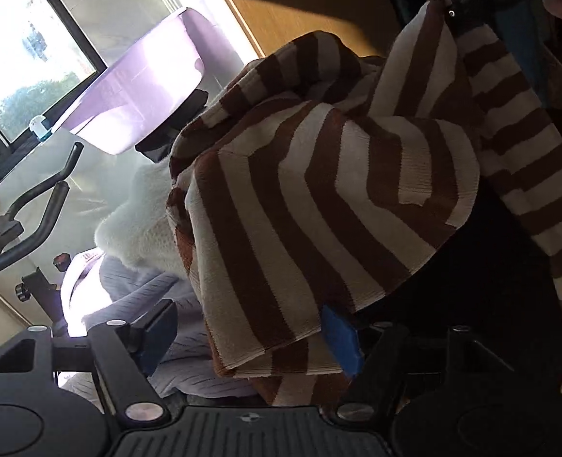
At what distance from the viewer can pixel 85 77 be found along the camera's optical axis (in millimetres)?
1035

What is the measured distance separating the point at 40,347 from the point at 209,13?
714 mm

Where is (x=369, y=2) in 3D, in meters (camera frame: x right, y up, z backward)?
(0.178, 0.426, -0.575)

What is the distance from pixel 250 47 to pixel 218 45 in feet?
0.81

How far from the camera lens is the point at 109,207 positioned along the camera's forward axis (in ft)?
3.77

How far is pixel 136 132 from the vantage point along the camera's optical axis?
0.76m

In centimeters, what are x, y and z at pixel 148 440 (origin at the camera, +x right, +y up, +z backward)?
(-2.1, -3.6, -5.0)

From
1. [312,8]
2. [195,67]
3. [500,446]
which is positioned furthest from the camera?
[195,67]

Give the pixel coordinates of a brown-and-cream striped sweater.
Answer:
(325, 201)

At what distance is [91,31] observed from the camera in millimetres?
872

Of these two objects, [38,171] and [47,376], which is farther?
[38,171]

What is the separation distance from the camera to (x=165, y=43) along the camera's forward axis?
683mm

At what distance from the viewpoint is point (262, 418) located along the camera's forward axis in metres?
0.06

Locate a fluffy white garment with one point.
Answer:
[146, 220]

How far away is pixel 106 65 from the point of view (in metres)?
0.94

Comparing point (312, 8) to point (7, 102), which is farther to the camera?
point (7, 102)

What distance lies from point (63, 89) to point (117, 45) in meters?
0.28

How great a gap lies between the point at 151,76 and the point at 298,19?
1.126 feet

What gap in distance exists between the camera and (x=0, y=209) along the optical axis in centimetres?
96.1
